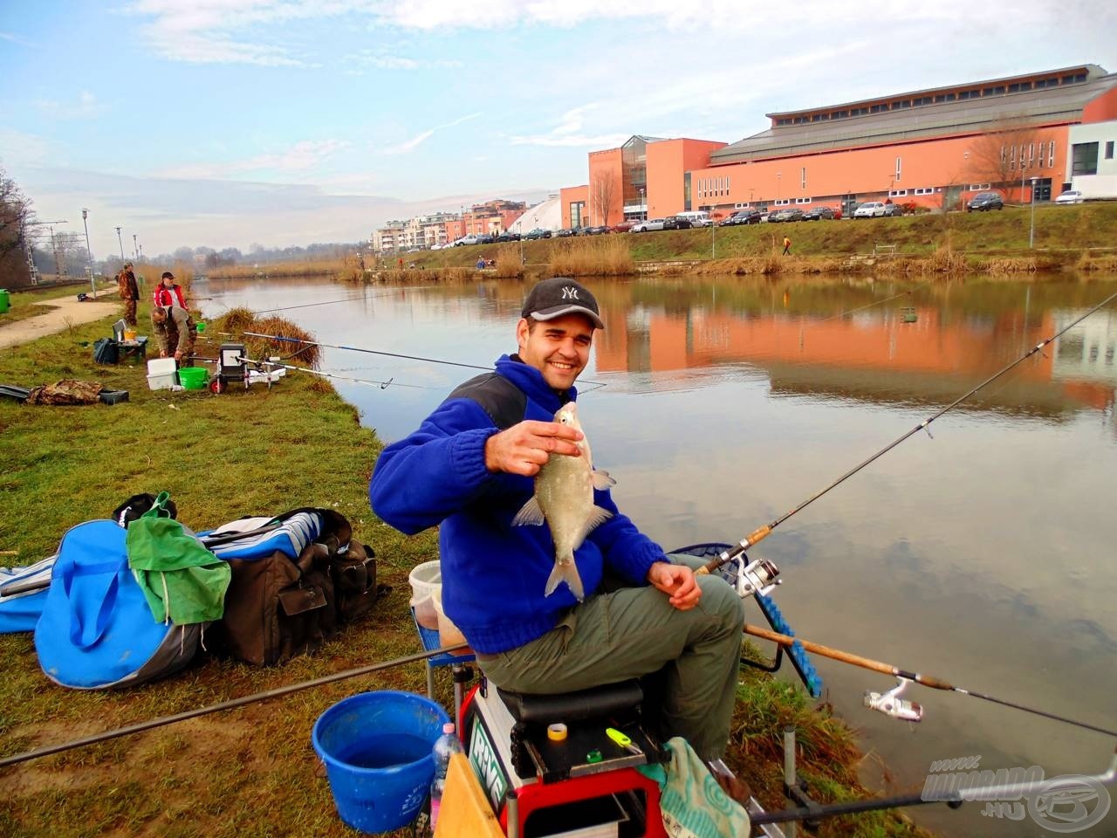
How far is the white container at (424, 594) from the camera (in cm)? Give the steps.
Edges: (433, 559), (433, 630)
True size ≈ 33.0 cm
Apparent size = 630 − 559 = 71 px
Focal length ≈ 760 px
Depth = focal length × true size ÷ apparent size = 760 × 33.0 ÷ 71 = 353.2 cm
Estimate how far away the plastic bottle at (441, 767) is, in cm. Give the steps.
Edges: (452, 722), (433, 832)
True size ≈ 40.7 cm
Apparent size = √((452 − 433)² + (832 − 722)²) = 112 px
Depth = focal length × true size ÷ apparent size = 760 × 40.7 ÷ 112 = 276.2 cm
